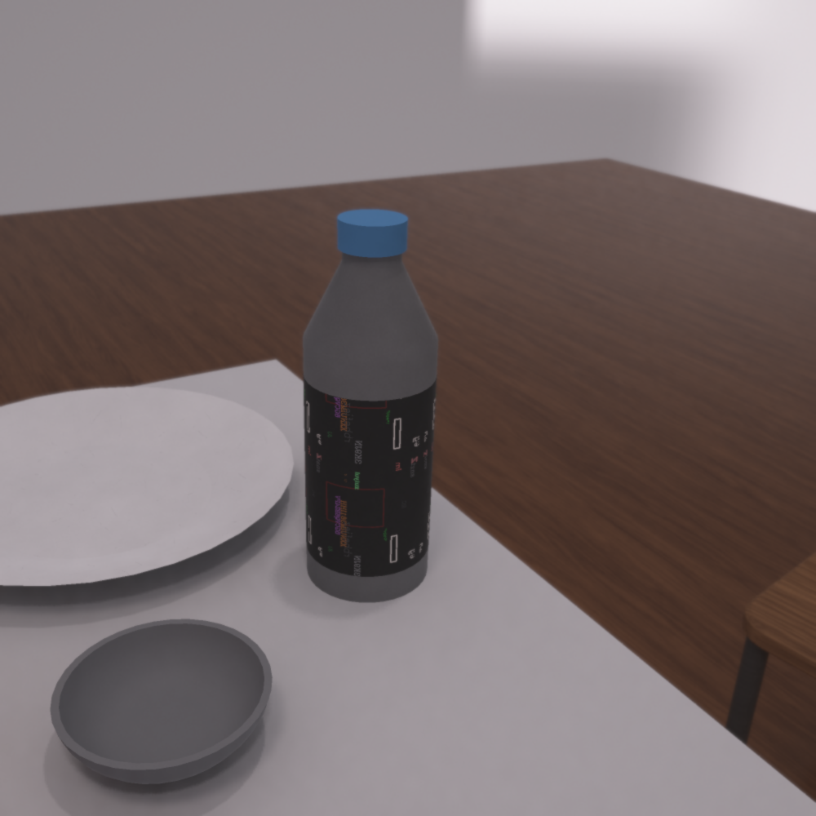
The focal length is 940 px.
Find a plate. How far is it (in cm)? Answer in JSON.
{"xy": [129, 481], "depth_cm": 53.4}
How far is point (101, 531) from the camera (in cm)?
48.6
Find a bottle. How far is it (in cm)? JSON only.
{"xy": [369, 418], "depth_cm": 40.4}
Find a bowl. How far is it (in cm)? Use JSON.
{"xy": [161, 700], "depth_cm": 37.7}
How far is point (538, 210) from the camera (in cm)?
476.4
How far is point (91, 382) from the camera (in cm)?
269.1
